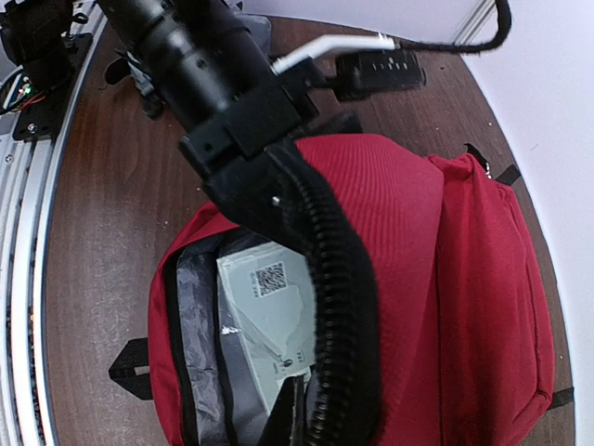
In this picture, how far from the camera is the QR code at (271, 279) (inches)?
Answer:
about 7 inches
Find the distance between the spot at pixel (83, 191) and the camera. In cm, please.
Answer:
about 28 centimetres
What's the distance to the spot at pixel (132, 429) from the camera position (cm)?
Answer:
about 21 centimetres
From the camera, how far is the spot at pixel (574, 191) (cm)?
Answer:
about 39 centimetres
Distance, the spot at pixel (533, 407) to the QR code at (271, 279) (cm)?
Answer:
about 25 centimetres
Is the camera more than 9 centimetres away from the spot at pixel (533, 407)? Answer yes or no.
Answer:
yes
